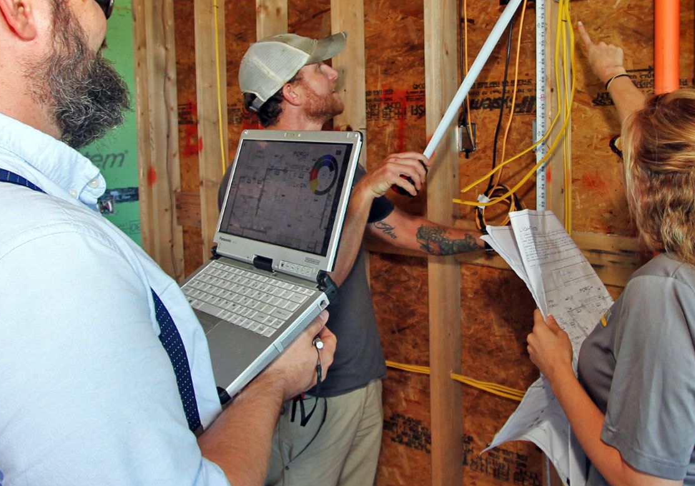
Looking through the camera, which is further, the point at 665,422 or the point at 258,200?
the point at 258,200

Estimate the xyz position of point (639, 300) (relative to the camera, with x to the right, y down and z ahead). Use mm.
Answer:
(493, 96, 1079)

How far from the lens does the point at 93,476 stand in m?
0.60

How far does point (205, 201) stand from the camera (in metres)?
2.74

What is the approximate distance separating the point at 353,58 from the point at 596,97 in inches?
33.4

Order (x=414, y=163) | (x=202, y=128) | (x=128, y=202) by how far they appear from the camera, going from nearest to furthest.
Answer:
(x=414, y=163) → (x=202, y=128) → (x=128, y=202)

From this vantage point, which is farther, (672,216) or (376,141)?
(376,141)

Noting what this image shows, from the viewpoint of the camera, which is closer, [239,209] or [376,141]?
[239,209]

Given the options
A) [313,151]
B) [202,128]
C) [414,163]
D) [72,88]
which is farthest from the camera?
[202,128]

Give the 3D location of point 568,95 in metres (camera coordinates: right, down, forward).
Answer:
(0.61, -0.41, 1.75)

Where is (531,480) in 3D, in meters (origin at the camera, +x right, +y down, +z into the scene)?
(0.58, 0.75, 2.04)

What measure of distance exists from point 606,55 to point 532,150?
1.10 ft

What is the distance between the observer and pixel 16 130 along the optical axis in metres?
0.75

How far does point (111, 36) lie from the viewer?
3.21m

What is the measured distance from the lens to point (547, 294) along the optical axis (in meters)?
1.51

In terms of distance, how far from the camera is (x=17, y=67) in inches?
30.7

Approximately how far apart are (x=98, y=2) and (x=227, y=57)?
2006mm

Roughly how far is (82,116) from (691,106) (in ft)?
3.24

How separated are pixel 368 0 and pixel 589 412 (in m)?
1.61

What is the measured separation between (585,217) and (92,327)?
1.57 meters

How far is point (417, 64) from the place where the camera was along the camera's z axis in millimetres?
2157

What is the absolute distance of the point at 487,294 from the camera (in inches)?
81.9

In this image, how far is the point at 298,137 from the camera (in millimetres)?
1517
